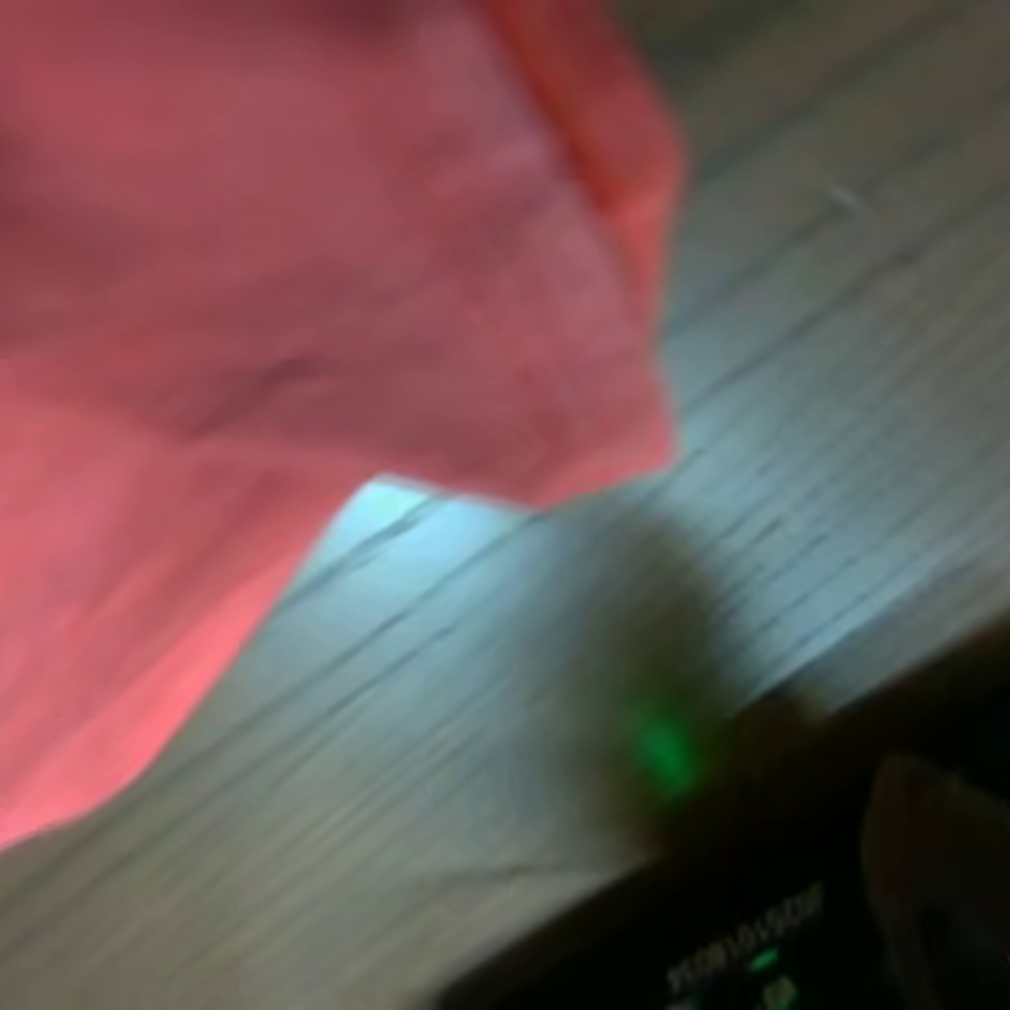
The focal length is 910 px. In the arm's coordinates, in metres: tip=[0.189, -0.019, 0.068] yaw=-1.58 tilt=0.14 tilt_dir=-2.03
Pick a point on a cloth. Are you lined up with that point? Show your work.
Cloth: at (21, 281)
Going straight down, the gripper lands at: (355, 476)
Gap right in the image ~ -0.052 m
Gap up in the image ~ 0.038 m
Image right, in the arm's axes = (cos(yaw), sin(yaw)) = (cos(-1.58), sin(-1.58)) = (-0.009, -1.000)
Image up, in the arm's axes = (-sin(yaw), cos(yaw)) = (1.000, -0.009)
Move = gap right * image right + gap up * image up = -0.052 * (-0.009, -1.000) + 0.038 * (1.000, -0.009) = (0.038, 0.052) m
Goal = tip + move = (0.189, -0.019) + (0.038, 0.052) = (0.227, 0.033) m
Distance to move = sqrt(0.038**2 + 0.052**2) = 0.064 m
Lined up (within 0.02 m)? 0.064 >= 0.02, so no
